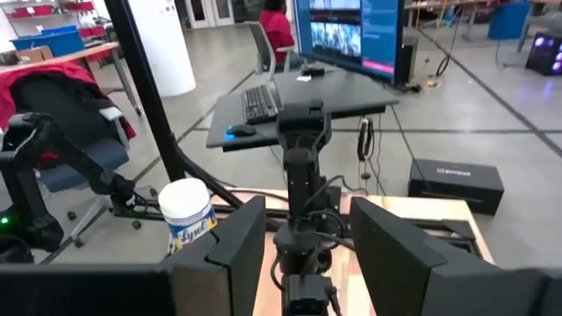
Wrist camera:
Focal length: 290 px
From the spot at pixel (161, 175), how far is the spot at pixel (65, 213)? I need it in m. About 0.78 m, straight-line.
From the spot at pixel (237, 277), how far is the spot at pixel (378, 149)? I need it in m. About 2.81 m, straight-line.
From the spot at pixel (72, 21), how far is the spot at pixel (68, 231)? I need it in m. About 3.94 m, straight-line.
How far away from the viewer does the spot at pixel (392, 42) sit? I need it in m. Roughly 0.86 m.
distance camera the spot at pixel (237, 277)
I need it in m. 0.07 m.
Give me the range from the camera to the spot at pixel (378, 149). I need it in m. Maybe 2.72 m.
